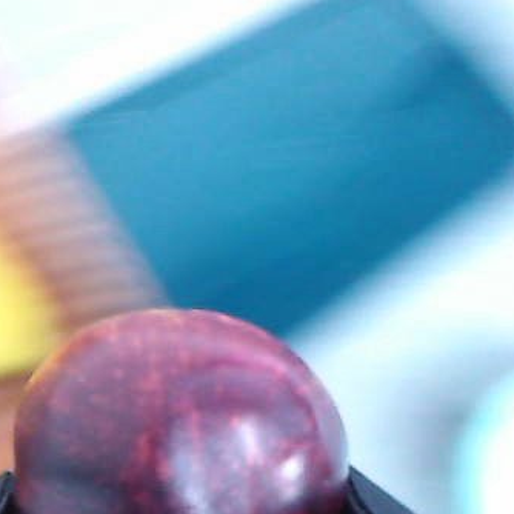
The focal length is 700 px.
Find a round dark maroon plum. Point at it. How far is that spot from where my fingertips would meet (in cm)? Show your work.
Where the fingertips would meet: pixel (184, 489), depth ~ 12.3 cm
Round dark maroon plum: pixel (179, 496), depth ~ 9.0 cm
Ahead = object depth - fingertip depth = 9.0 - 12.3 = -3.3 cm
Right of the fingertips ~ -0.1 cm
Down from the fingertips ~ -0.7 cm
Total distance = sqrt(ahead**2 + right**2 + down**2) = sqrt((-3.3)**2 + (-0.1)**2 + (-0.7)**2) = 3.4 cm
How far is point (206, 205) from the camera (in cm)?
35.1
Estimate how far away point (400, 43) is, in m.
0.40
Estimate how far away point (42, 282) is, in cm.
26.5
